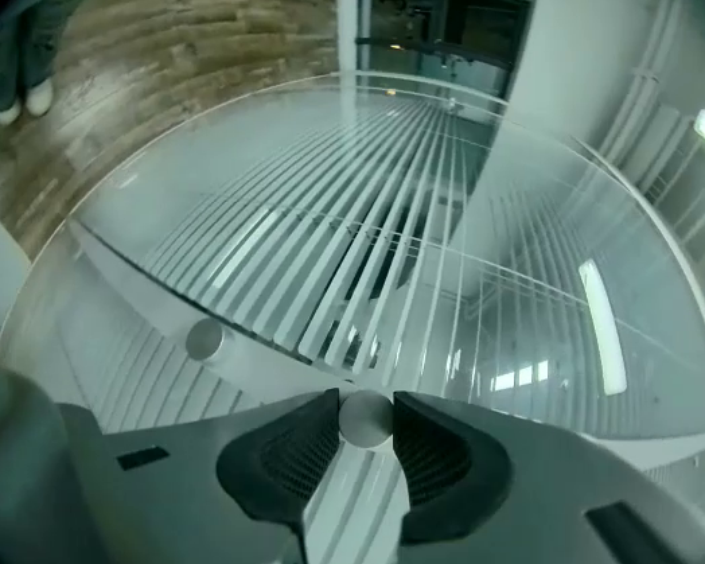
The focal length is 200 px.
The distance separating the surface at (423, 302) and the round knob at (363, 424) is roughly 5 inches.
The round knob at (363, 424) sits 4 inches from the camera.
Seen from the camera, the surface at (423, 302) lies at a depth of 7 inches.
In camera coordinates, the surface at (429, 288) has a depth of 7 inches.
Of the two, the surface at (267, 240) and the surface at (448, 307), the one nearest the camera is the surface at (448, 307).
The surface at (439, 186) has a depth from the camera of 12 inches.
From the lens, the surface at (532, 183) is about 13 inches away.
